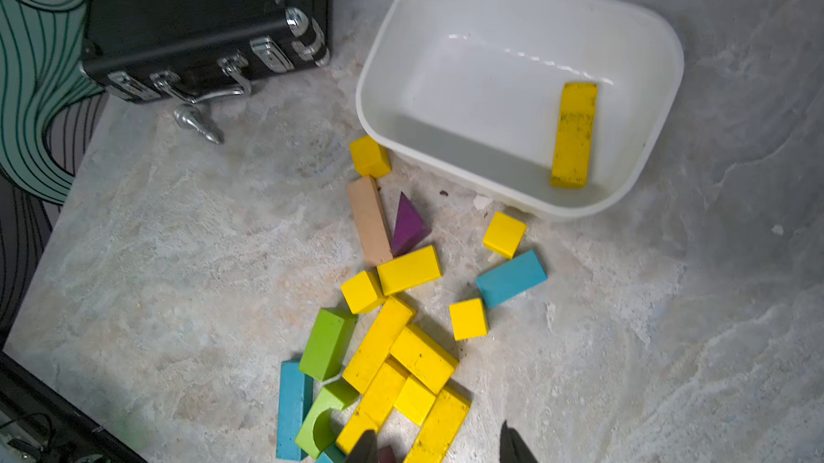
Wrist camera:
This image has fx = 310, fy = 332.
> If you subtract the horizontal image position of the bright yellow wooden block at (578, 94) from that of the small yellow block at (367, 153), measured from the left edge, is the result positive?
No.
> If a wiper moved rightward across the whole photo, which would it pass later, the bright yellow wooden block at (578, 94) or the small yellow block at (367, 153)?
The bright yellow wooden block.
